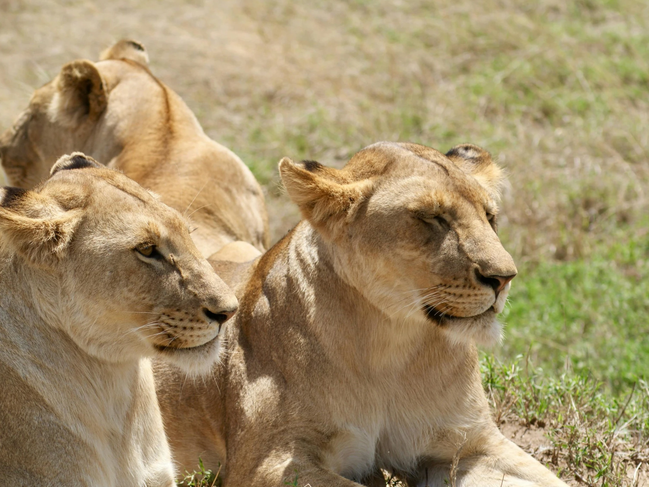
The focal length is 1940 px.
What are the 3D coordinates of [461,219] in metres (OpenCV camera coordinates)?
(0.49, -0.09, 6.89)

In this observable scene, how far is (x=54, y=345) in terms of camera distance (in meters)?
6.41

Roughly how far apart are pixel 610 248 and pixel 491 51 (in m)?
5.93

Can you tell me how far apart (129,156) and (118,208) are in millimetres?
5868

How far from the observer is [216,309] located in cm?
626

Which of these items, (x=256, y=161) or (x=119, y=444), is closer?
(x=119, y=444)

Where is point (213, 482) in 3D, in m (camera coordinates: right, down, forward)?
(-0.44, 0.95, 7.72)

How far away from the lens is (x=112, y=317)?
6.23 meters

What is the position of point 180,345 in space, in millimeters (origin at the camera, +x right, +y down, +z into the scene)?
(-470, 333, 6317)

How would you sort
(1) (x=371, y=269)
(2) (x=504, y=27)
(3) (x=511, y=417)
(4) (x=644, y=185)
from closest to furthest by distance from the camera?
(1) (x=371, y=269) → (3) (x=511, y=417) → (4) (x=644, y=185) → (2) (x=504, y=27)

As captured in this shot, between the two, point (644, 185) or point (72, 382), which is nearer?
point (72, 382)

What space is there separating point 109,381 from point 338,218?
1175 millimetres

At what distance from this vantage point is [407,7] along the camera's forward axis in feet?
74.8

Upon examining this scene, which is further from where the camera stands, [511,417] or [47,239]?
[511,417]

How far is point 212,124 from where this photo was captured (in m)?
19.7

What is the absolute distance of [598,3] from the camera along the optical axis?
853 inches

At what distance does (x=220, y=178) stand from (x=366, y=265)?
527cm

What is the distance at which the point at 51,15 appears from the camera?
80.5 ft

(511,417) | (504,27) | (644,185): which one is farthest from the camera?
(504,27)

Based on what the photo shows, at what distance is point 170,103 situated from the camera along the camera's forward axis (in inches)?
499

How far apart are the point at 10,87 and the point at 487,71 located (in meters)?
5.59

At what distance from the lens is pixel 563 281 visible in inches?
561

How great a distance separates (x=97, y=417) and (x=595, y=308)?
7.62 m
